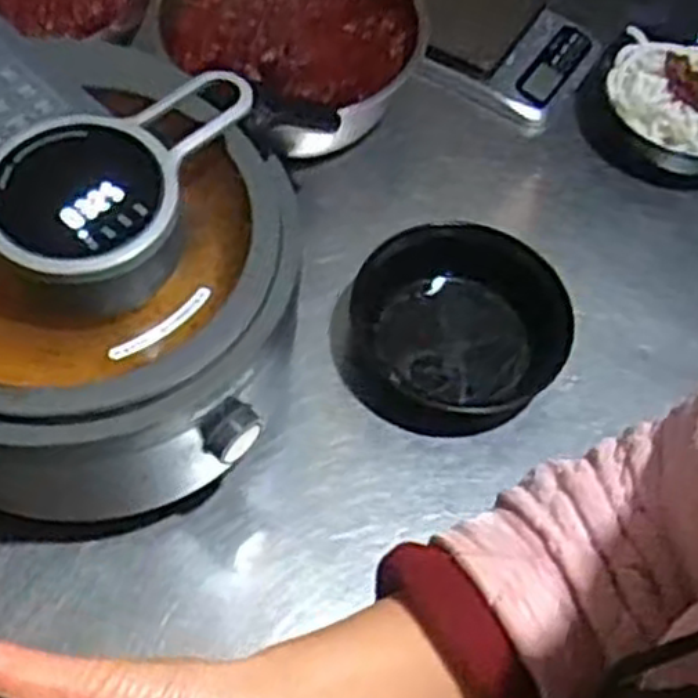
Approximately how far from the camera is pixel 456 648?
1.361 ft

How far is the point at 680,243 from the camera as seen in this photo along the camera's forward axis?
941 mm

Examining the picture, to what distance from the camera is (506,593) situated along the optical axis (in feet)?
1.370

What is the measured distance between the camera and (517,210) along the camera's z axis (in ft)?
3.060

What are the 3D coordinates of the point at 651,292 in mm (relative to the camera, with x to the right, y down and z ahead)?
(266, -50, 899)

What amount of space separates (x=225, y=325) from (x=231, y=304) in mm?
15

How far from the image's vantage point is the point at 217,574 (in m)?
0.729

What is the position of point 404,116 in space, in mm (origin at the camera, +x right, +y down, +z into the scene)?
(53, -225, 979)

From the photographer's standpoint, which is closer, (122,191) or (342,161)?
(122,191)

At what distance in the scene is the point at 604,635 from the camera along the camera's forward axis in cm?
41.1

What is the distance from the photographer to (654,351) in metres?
0.866

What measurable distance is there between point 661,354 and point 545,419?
13.3 cm

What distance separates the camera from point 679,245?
939 millimetres

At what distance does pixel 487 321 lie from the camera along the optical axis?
81.9 centimetres

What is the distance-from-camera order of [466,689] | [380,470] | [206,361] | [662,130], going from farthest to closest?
1. [662,130]
2. [380,470]
3. [206,361]
4. [466,689]

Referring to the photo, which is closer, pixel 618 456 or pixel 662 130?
pixel 618 456

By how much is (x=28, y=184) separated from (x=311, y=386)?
12.26 inches

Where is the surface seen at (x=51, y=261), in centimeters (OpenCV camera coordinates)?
(-16.9, -4.9, 56.5)

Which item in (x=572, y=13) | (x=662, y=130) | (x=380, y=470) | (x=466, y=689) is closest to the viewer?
(x=466, y=689)

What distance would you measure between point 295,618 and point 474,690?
322 millimetres

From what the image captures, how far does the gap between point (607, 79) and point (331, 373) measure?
0.408 meters

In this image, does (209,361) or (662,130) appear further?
(662,130)

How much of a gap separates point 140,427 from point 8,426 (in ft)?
0.254
